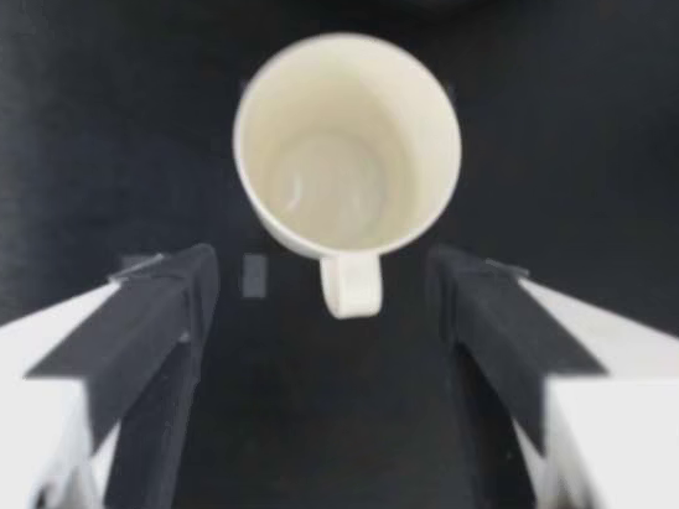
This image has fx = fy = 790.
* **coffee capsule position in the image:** can't see any coffee capsule
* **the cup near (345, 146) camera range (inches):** 14.3
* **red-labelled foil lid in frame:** false
